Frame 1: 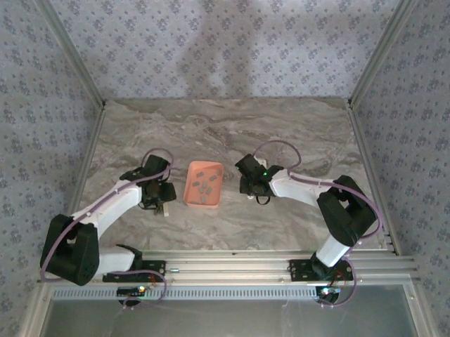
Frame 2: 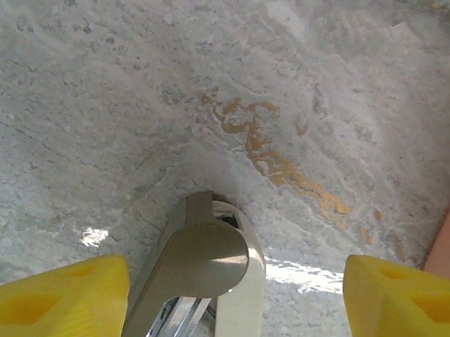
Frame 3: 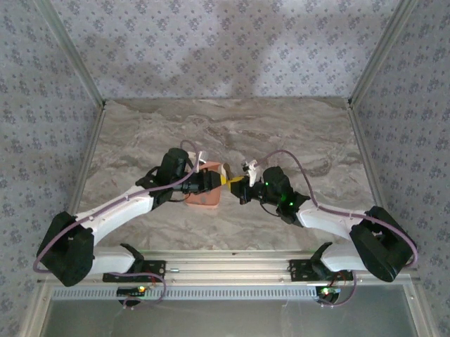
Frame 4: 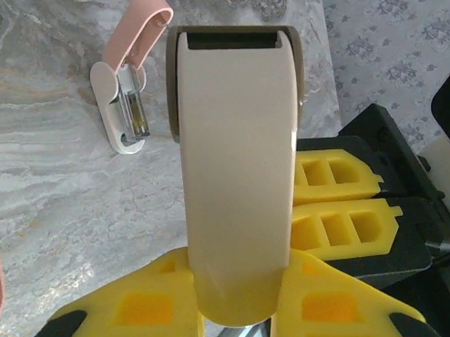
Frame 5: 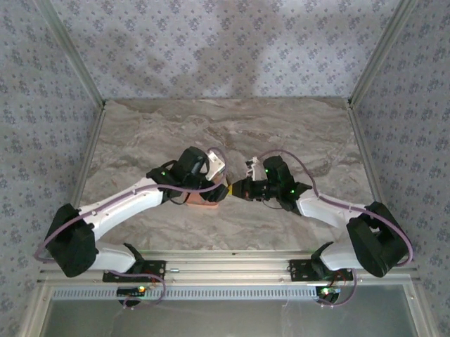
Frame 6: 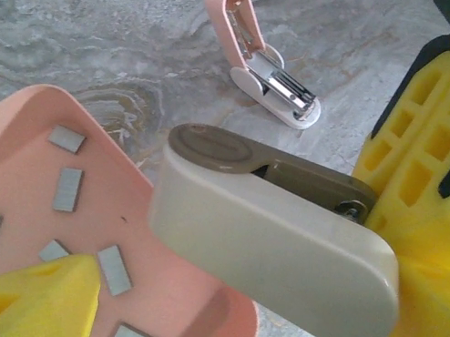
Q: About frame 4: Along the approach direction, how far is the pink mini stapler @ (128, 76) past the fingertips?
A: The axial distance from the jaws to the pink mini stapler @ (128, 76) is 16.7 cm.
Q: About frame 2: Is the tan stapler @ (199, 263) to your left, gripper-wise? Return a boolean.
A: true
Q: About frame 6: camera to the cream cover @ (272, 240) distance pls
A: The camera is separated from the cream cover @ (272, 240) by 7.6 cm.
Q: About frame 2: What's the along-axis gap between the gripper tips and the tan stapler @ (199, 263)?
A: The approach-axis offset between the TCP and the tan stapler @ (199, 263) is 1.2 cm.
